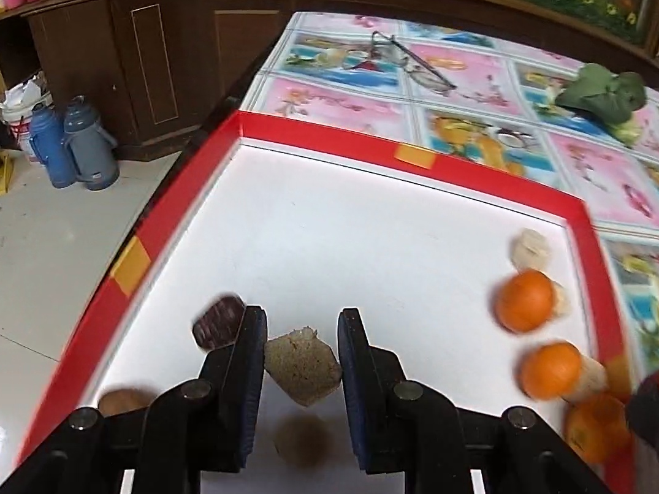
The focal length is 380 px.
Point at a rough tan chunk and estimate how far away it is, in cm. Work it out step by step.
Location: (303, 364)
Edges: (277, 384), (327, 345)
Size in the image = sqrt((327 - 277)^2 + (384 - 345)^2) = 63 px
Actual size: about 2.0 cm
Depth = focal length * actual size / size in the image = 380 * 2.0 / 63 = 12.1 cm
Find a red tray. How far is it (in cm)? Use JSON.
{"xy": [404, 151], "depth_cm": 23.0}
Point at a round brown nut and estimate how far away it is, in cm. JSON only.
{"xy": [120, 401], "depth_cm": 11.8}
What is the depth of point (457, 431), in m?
0.06
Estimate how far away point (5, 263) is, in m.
1.05
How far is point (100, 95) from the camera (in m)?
1.19
